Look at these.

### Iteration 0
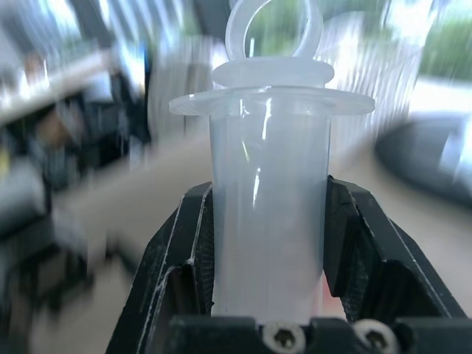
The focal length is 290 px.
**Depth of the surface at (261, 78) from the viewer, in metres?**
0.08 m.

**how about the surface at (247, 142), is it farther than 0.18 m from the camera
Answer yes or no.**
No.

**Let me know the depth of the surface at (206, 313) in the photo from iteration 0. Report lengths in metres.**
0.07 m.


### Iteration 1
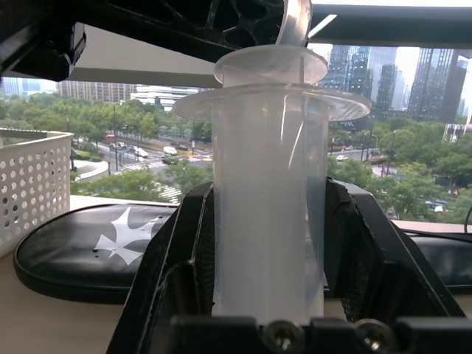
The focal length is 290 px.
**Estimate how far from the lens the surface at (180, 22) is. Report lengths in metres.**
0.08 m.

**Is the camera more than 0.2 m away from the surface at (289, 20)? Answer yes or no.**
No.

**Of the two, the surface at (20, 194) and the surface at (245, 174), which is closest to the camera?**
The surface at (245, 174).


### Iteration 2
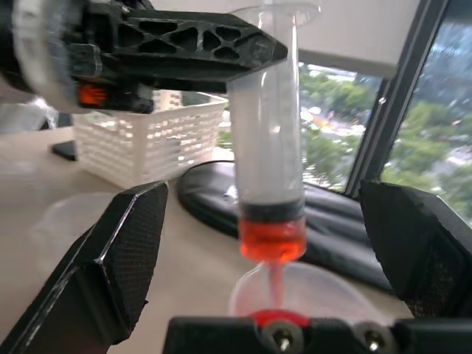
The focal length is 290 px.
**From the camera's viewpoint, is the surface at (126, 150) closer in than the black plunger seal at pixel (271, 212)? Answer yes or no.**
No.

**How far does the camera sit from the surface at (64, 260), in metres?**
0.06 m.

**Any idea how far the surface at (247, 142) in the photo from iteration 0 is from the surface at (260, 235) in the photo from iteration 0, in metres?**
0.03 m.

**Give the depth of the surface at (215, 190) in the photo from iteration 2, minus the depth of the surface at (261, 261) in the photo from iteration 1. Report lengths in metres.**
0.35 m.

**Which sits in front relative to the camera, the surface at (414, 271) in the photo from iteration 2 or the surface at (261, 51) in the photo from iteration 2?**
The surface at (414, 271) in the photo from iteration 2.

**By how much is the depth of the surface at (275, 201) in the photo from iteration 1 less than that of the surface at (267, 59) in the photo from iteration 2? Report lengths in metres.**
0.04 m.

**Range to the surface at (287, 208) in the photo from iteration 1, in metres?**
0.08 m.

